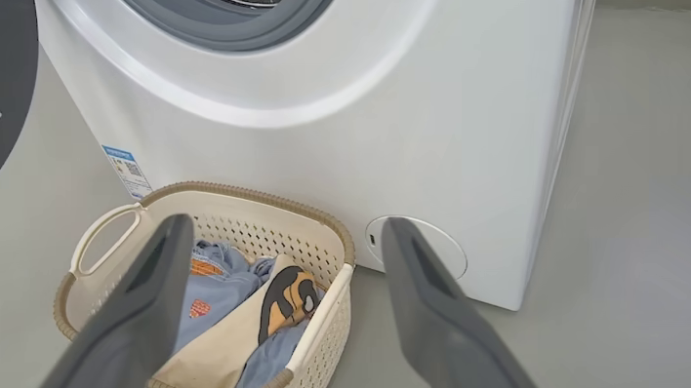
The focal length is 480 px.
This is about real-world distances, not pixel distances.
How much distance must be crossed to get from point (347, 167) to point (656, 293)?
358 mm

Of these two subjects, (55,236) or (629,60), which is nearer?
(55,236)

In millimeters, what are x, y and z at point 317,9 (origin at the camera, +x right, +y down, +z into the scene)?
(-24, -153, 399)

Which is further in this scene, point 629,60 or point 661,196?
point 629,60

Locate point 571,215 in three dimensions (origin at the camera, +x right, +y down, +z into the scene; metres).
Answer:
(0.278, 0.027, 0.647)

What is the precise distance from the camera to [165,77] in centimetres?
52.8

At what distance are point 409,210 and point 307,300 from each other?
5.44 inches

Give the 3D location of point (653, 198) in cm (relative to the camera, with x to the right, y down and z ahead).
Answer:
(37.8, 0.5, 65.5)

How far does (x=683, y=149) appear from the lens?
0.711m

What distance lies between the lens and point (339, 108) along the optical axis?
1.423 feet

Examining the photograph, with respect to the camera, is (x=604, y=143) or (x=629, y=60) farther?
(x=629, y=60)

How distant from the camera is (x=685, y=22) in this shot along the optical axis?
94.9cm

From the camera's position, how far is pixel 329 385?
1.677 ft

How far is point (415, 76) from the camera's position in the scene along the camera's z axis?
1.249 ft

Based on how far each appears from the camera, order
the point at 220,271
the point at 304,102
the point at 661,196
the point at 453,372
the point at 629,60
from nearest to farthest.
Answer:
the point at 453,372 → the point at 304,102 → the point at 220,271 → the point at 661,196 → the point at 629,60

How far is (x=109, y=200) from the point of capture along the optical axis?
2.581 feet

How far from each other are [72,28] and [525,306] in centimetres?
59.7

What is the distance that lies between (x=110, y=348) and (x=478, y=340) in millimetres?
56

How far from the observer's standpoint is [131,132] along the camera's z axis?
61.1 cm

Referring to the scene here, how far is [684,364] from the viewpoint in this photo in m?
0.499

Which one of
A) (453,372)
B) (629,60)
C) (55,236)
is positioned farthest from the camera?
(629,60)

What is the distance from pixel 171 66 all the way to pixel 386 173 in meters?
0.264

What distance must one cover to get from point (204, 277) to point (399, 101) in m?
0.278
